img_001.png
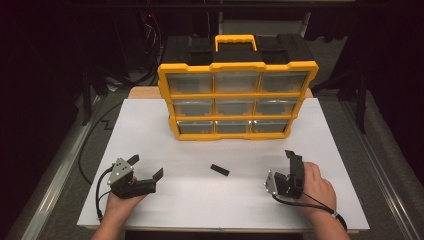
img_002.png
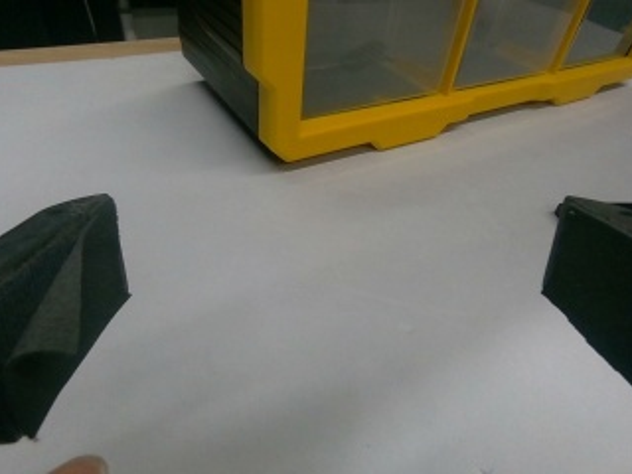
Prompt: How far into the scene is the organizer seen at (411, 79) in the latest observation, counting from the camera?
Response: 27.1 cm

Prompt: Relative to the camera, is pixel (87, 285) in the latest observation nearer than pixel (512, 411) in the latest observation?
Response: yes

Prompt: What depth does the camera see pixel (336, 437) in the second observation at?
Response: 13.7 cm

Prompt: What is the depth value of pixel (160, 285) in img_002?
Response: 17.8 cm

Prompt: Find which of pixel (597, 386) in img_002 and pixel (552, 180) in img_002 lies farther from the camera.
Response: pixel (552, 180) in img_002

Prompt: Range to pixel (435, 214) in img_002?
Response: 23.2 cm

